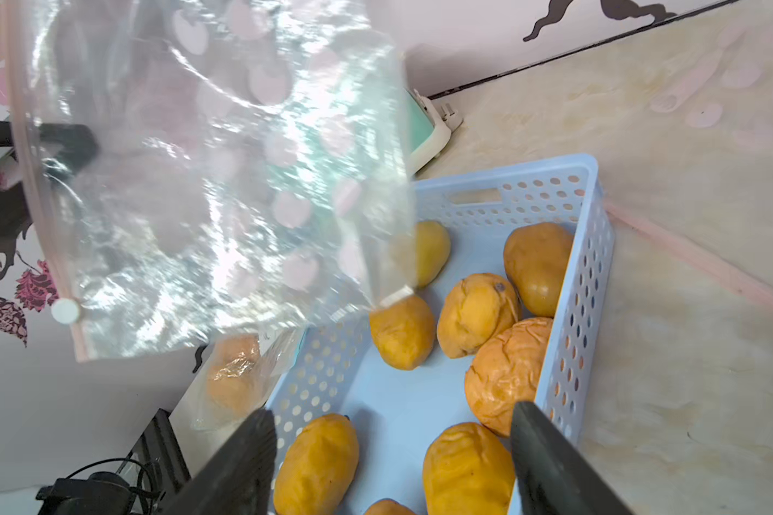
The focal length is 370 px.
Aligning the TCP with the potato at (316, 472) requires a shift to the left.
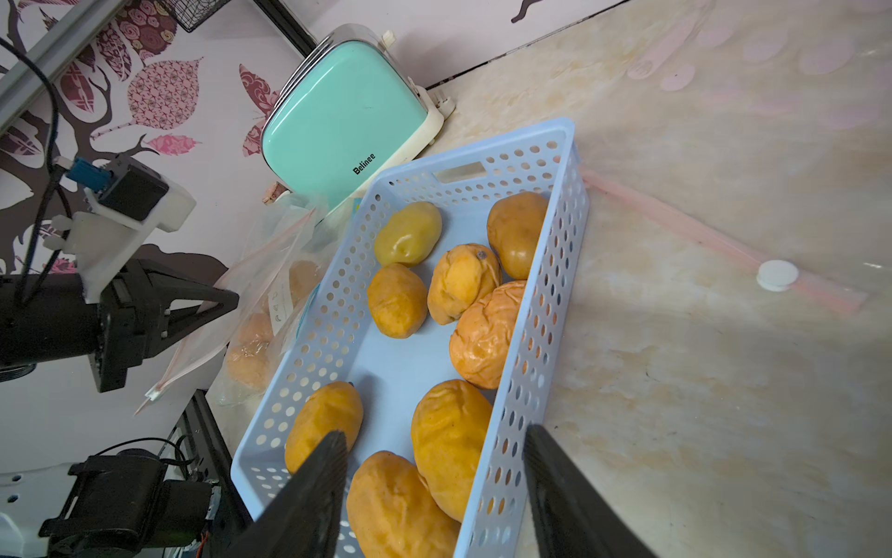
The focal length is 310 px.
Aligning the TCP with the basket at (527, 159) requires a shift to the right.
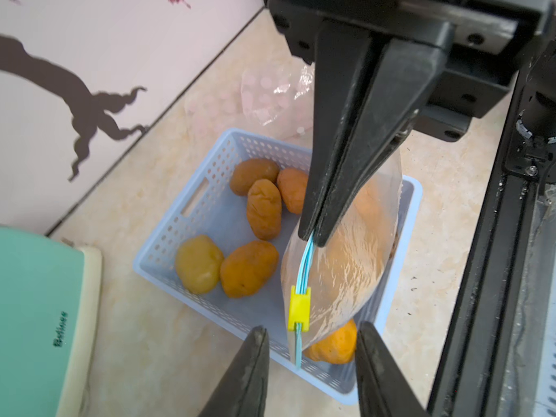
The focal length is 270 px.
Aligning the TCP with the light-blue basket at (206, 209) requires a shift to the left.
